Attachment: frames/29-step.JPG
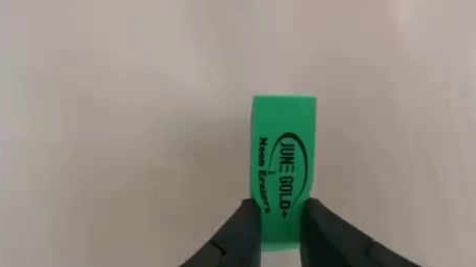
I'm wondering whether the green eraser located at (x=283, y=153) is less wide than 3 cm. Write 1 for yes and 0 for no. 1
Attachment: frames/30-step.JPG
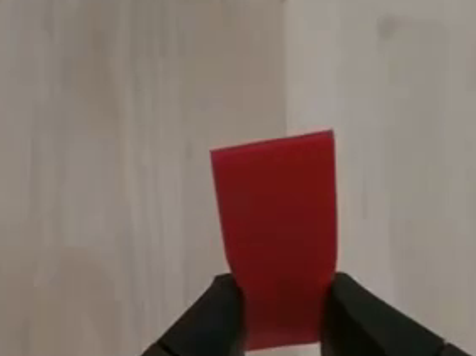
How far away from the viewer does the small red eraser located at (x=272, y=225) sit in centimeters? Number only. 9.3
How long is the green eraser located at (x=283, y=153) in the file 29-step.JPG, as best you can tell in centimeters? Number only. 4.5
